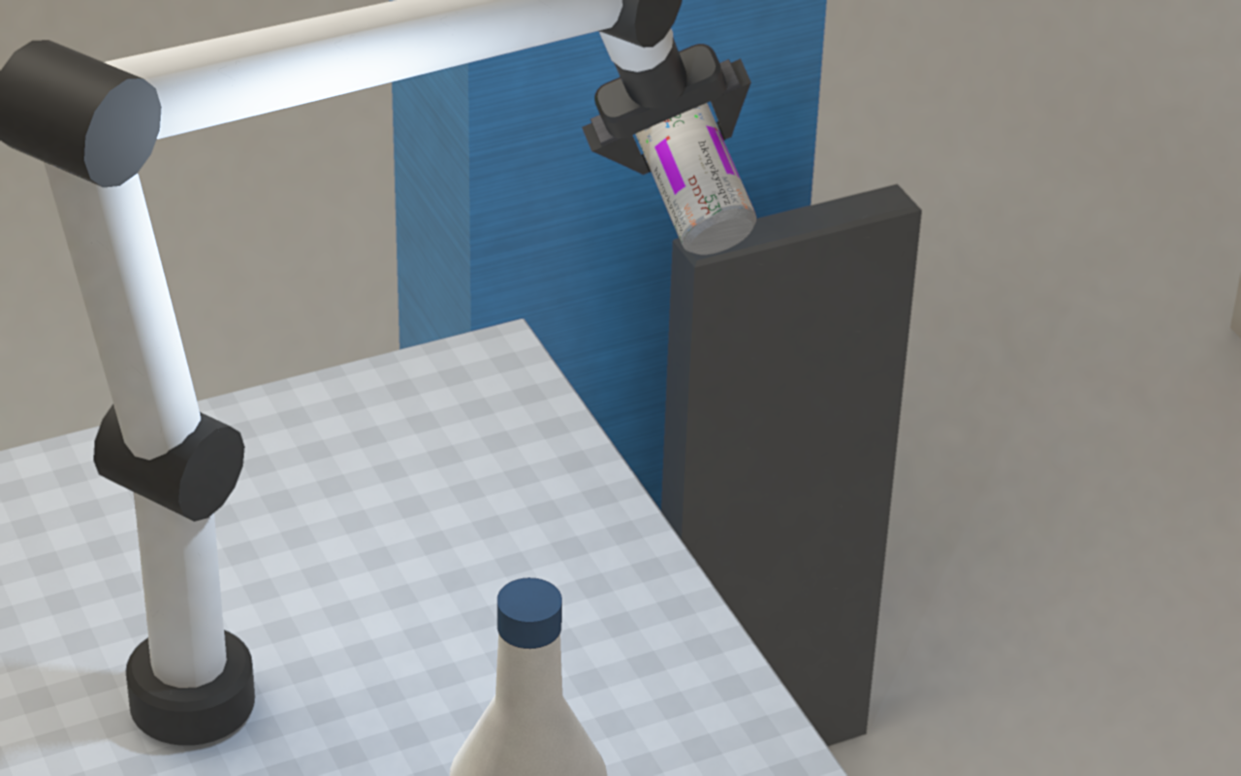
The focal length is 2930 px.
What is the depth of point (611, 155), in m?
1.938
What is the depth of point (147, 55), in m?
1.439
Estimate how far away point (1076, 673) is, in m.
3.109
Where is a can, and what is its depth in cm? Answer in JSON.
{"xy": [698, 181], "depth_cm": 195.4}
